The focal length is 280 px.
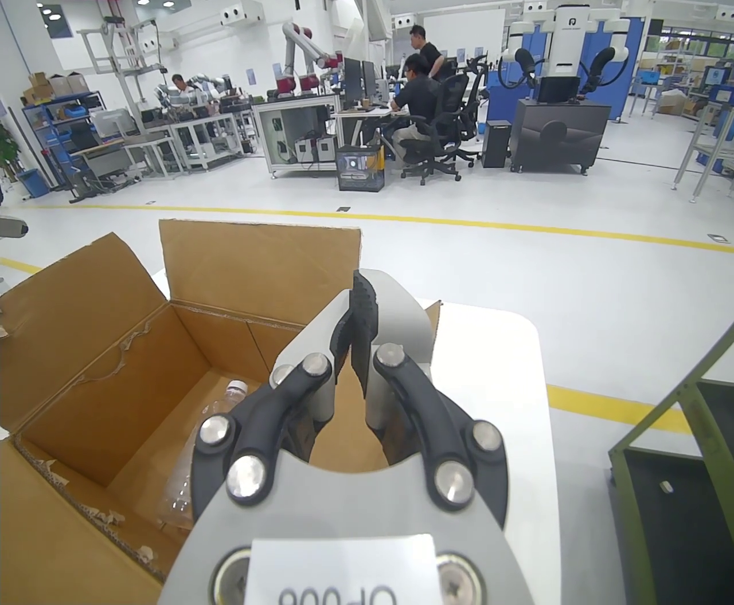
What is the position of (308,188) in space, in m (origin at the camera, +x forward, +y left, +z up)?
(3.202, 0.540, 1.237)

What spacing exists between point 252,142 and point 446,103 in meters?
4.181

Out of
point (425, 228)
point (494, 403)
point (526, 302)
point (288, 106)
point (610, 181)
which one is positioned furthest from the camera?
point (288, 106)

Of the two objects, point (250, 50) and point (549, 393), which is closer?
point (549, 393)

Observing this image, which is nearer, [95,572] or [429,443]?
[429,443]

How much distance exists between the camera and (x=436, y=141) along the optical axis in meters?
2.795

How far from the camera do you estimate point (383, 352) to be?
8.9cm

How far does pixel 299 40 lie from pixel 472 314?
13.514ft

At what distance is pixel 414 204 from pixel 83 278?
2525 millimetres

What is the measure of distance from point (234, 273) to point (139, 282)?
0.471 ft

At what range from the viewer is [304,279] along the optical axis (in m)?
0.319

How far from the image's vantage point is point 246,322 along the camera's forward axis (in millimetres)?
370

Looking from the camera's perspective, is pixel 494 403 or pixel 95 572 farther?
pixel 494 403

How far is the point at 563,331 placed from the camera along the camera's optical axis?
4.048 feet

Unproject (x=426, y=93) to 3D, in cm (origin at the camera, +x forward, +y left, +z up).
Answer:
(263.8, -72.1, 200.4)

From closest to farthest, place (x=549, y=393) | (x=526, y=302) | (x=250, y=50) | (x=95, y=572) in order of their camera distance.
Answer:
(x=95, y=572)
(x=549, y=393)
(x=526, y=302)
(x=250, y=50)

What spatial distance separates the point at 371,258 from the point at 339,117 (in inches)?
77.32

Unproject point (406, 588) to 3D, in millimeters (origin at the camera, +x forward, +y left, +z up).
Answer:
(43, -9, -49)

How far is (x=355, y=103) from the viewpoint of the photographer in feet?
10.045

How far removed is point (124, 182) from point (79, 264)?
5.727 meters

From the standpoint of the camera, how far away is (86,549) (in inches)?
6.68

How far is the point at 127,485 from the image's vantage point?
0.356 metres

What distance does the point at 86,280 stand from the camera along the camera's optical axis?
0.320 m
